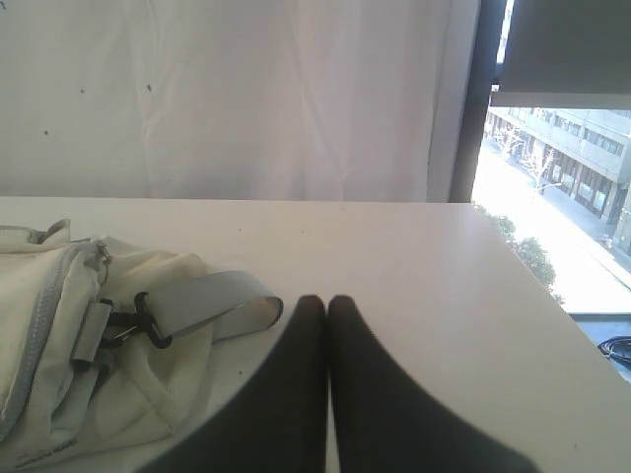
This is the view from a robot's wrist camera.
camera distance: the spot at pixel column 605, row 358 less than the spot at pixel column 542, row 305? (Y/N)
Y
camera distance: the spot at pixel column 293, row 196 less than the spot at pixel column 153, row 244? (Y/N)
N
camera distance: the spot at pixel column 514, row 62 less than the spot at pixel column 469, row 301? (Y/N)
N
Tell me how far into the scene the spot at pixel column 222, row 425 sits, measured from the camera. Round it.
7 cm
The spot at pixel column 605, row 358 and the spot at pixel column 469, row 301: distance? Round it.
13 cm
